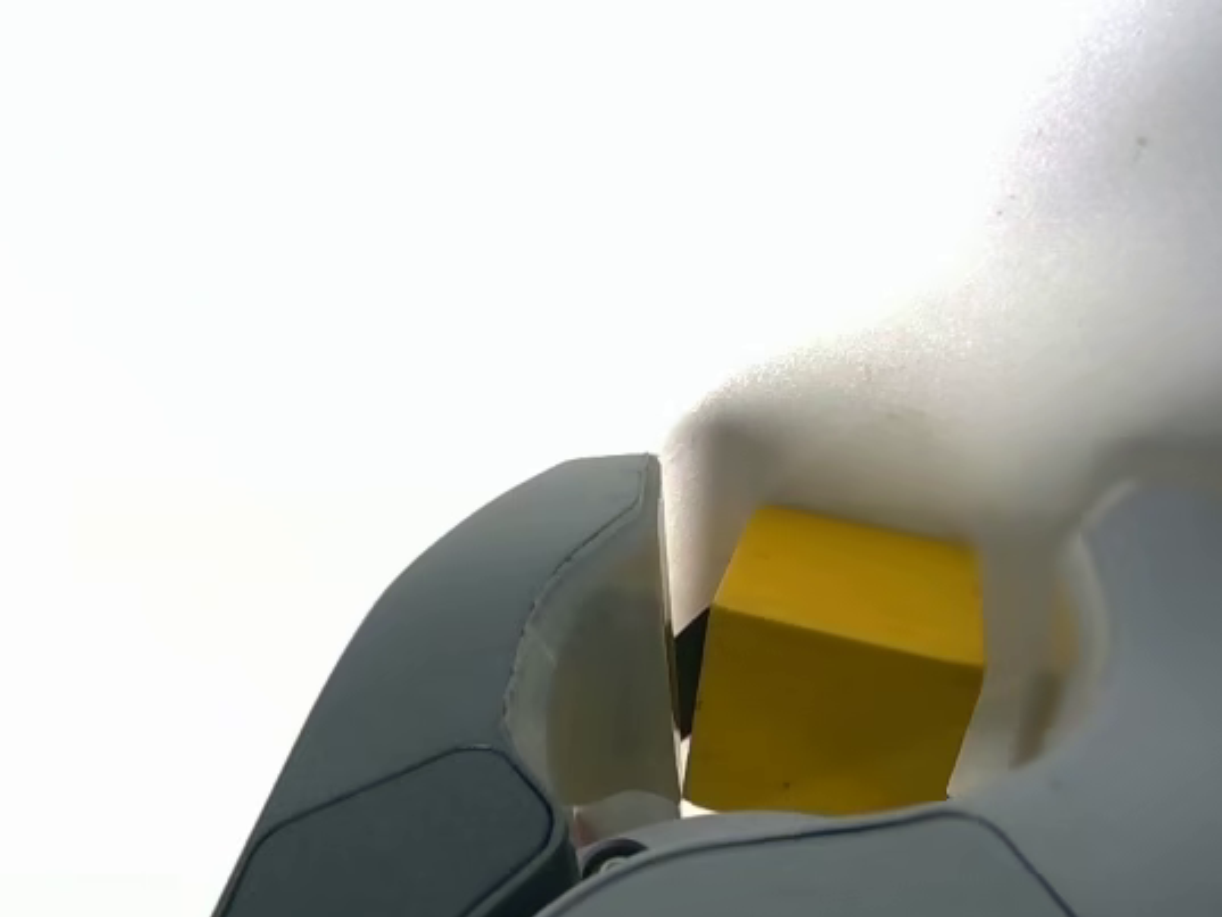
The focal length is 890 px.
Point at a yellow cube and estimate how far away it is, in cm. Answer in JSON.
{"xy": [838, 686], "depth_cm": 13.1}
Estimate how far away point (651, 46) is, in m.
0.139
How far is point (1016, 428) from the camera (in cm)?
14.8
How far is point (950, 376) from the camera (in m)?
0.148
